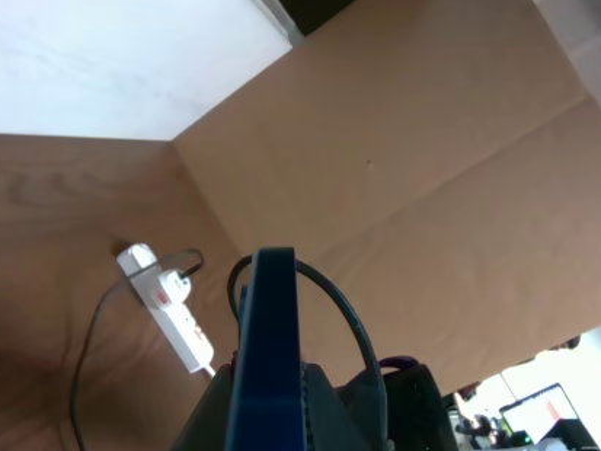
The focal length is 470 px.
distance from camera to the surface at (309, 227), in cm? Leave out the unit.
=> 104.7
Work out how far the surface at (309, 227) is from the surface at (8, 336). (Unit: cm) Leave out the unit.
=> 68.2
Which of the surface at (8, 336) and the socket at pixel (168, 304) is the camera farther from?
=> socket at pixel (168, 304)
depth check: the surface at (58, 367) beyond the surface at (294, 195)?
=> no
